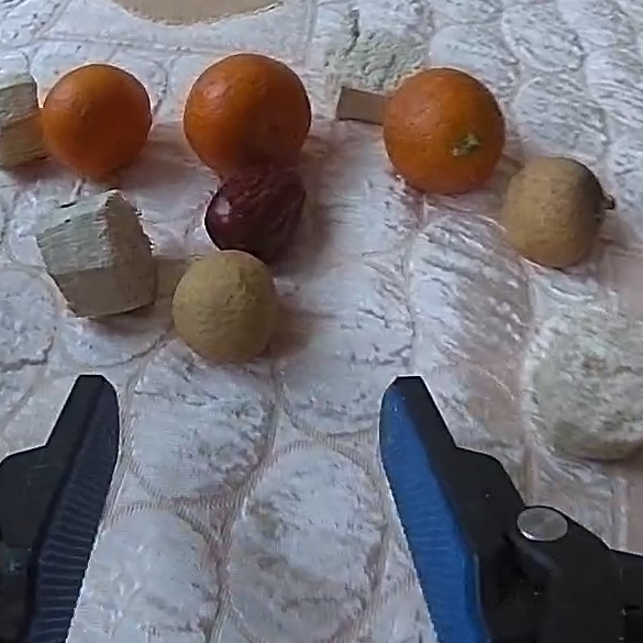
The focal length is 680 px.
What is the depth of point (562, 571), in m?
0.066
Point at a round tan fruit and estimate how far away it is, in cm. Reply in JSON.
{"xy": [222, 308], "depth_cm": 14.2}
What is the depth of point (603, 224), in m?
0.165
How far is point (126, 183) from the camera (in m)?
0.194
